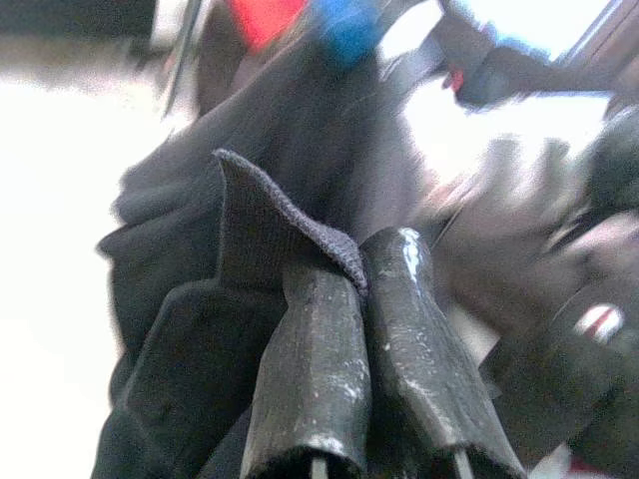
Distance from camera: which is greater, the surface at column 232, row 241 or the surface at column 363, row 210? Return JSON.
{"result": "surface at column 363, row 210"}
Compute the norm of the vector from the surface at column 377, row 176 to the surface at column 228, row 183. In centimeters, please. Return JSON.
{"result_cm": 4.2}
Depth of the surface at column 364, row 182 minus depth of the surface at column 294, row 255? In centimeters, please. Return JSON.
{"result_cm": 3.0}
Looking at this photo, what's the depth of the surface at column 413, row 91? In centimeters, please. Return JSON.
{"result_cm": 11.1}
